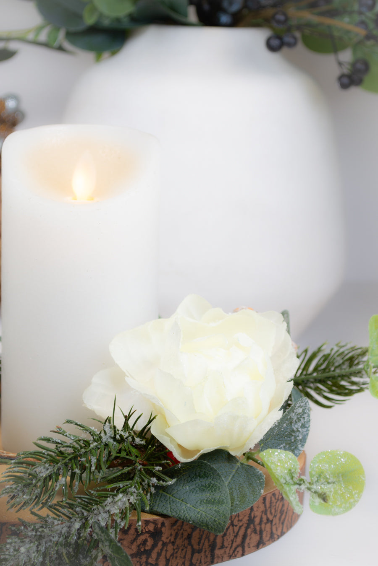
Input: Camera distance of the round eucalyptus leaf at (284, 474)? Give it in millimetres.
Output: 368 mm.
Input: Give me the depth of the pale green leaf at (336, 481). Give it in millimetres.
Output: 372 mm.
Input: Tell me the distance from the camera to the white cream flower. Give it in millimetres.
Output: 390 mm.
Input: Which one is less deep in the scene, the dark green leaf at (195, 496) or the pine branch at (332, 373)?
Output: The dark green leaf.
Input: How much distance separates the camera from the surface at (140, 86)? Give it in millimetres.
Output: 643 mm.
